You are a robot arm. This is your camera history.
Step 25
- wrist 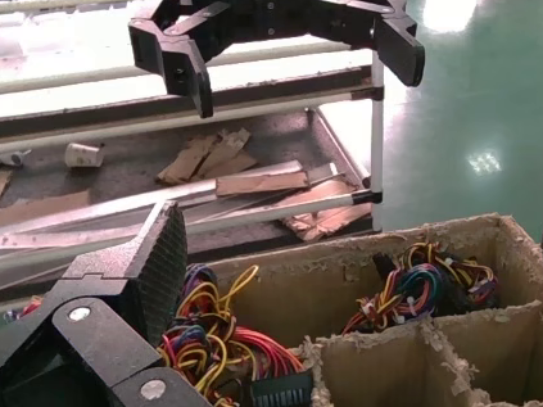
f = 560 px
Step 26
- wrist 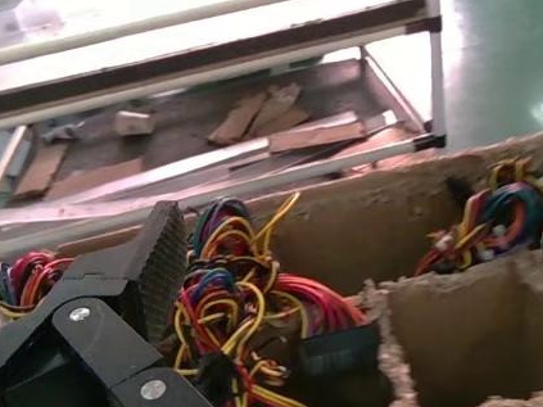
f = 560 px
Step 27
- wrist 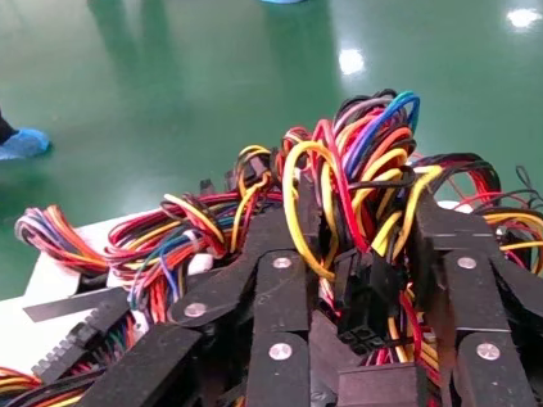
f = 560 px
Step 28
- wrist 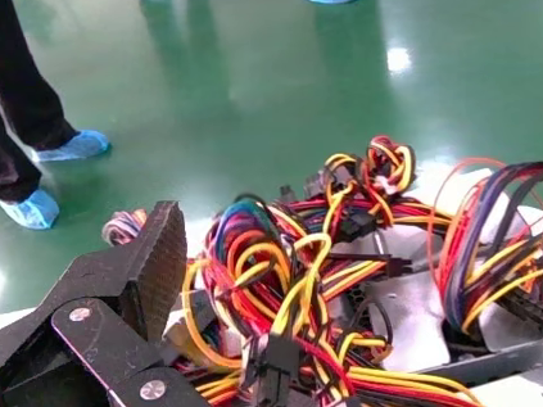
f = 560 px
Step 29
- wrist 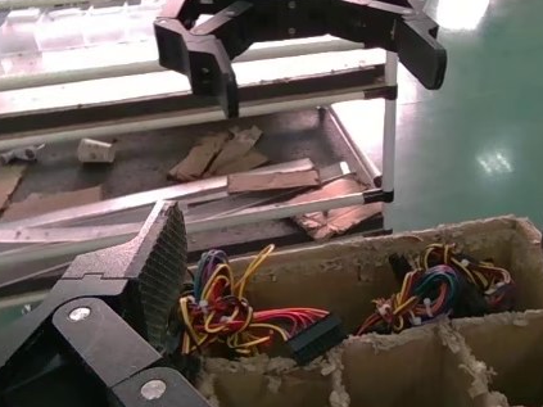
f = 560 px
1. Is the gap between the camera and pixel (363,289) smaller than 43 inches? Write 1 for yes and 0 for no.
1
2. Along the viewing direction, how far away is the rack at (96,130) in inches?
~44 inches.
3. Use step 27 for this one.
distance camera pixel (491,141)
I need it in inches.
~62 inches.
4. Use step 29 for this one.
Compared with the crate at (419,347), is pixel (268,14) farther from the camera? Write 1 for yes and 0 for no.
0
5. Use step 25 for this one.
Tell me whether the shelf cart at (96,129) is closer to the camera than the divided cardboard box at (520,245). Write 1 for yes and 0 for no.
0
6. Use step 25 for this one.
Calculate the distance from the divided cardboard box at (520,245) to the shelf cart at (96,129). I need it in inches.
~35 inches.
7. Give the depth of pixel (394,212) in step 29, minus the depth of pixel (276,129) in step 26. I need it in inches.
24 inches.
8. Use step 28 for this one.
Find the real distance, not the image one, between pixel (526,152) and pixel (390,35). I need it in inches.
~33 inches.
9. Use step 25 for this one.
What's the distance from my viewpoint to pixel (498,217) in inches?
~19 inches.
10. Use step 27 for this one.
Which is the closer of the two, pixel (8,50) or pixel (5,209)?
Pixel (5,209).
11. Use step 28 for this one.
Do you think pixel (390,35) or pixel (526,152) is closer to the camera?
Pixel (526,152).
